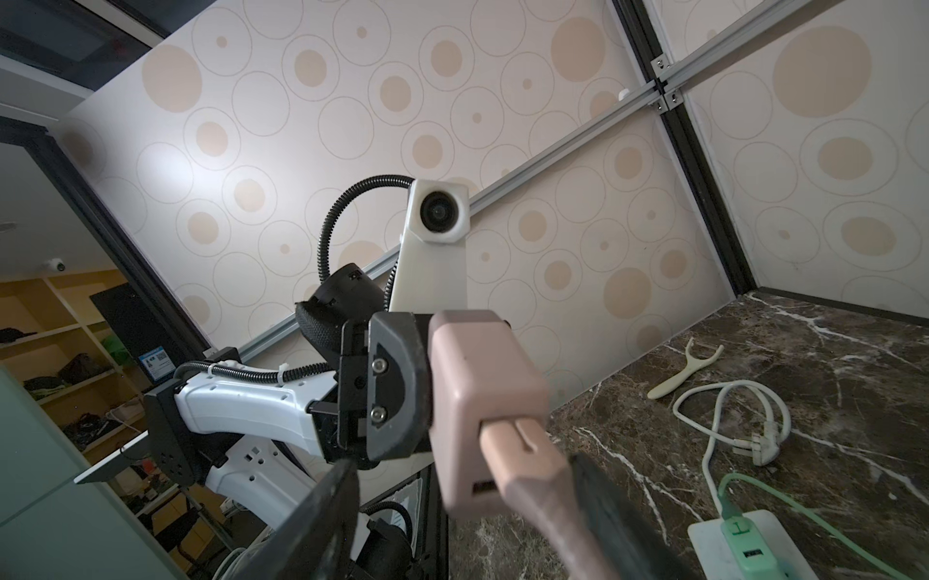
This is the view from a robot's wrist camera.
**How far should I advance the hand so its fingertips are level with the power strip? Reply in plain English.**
4.1 inches ahead.

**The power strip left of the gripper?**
nope

